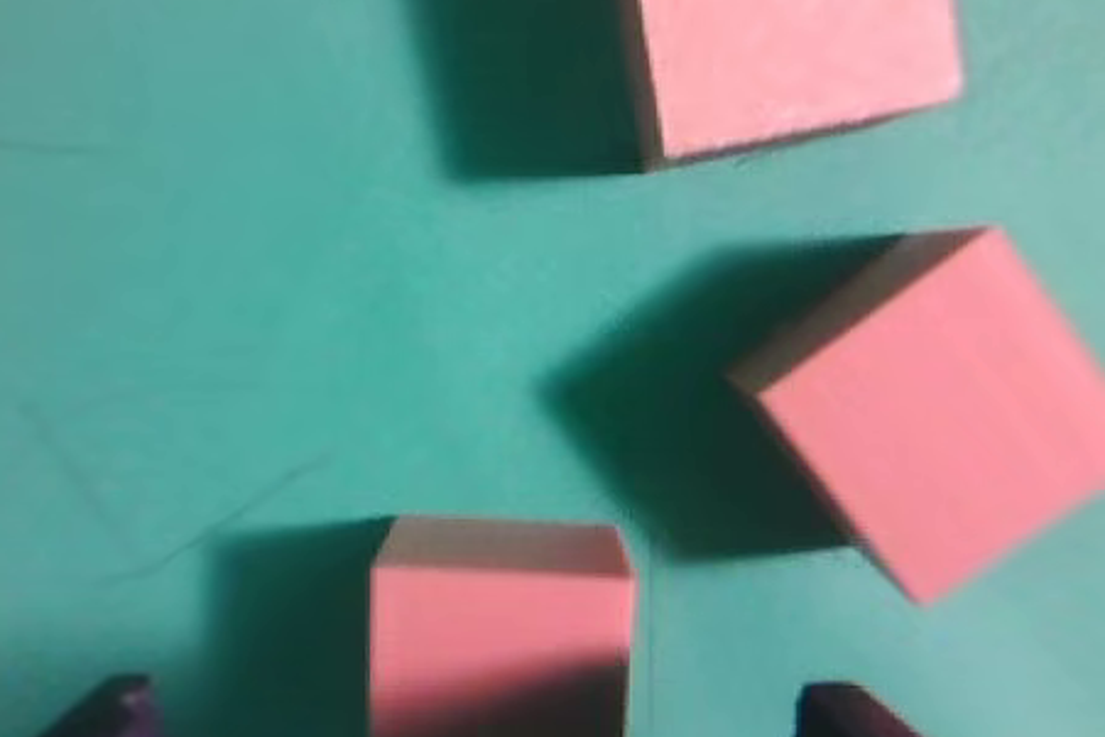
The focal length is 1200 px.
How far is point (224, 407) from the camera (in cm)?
16.0
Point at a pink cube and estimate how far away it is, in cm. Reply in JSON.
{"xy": [944, 402], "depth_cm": 12.6}
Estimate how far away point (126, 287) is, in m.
0.158
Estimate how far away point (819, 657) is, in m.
0.162
